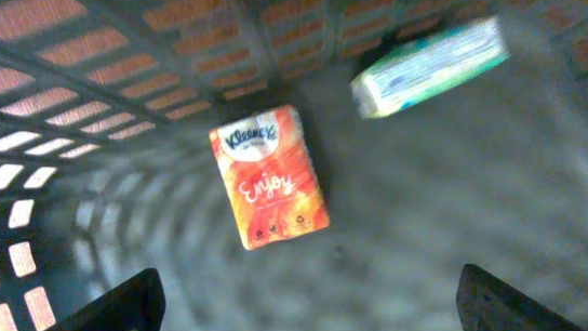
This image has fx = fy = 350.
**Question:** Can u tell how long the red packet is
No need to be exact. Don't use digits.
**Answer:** seventy-four millimetres

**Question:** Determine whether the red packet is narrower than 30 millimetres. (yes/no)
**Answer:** no

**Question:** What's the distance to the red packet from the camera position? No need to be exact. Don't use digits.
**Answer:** two hundred six millimetres

